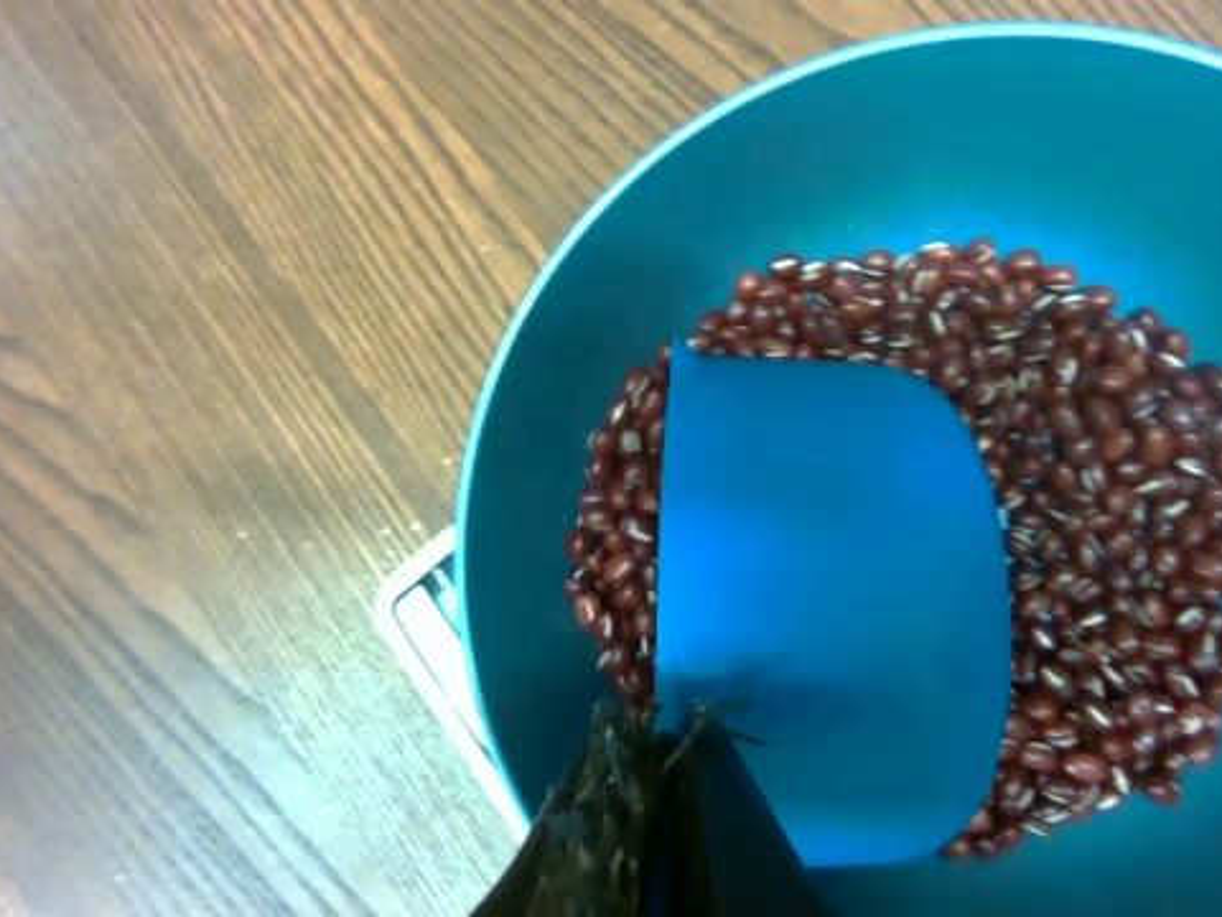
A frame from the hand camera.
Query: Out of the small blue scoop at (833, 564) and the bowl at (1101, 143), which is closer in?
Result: The small blue scoop
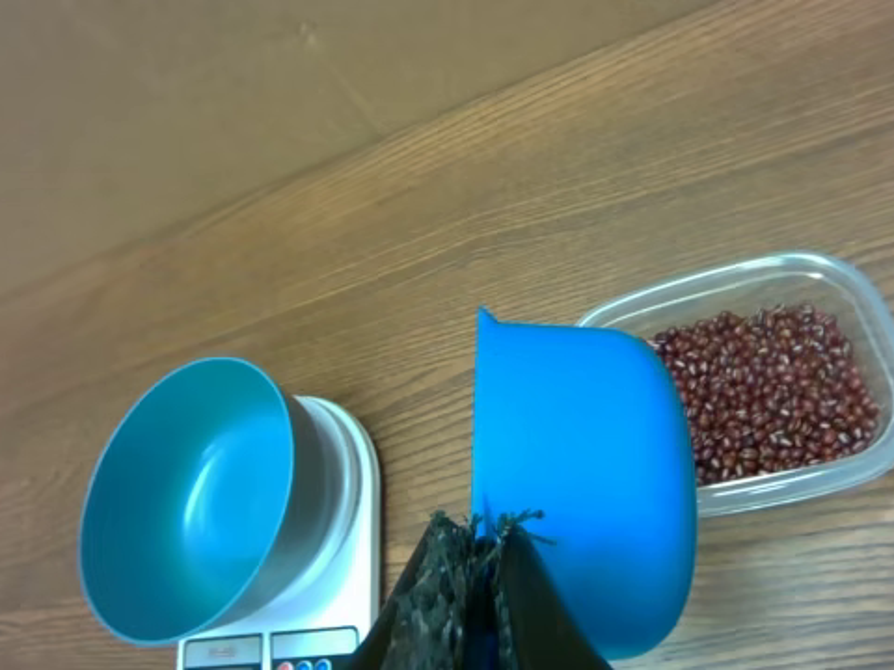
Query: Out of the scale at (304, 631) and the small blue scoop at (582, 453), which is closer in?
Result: The small blue scoop
